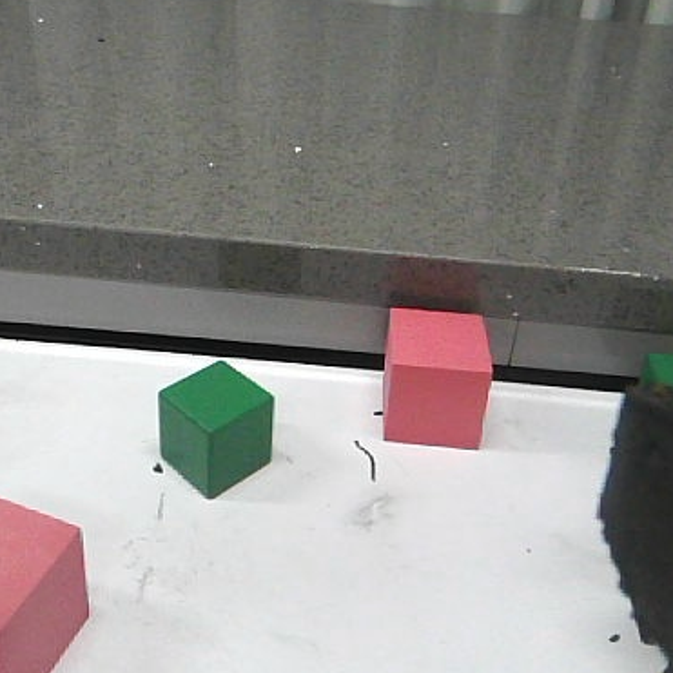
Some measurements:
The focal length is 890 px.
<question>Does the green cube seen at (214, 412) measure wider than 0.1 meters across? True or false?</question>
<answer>False.</answer>
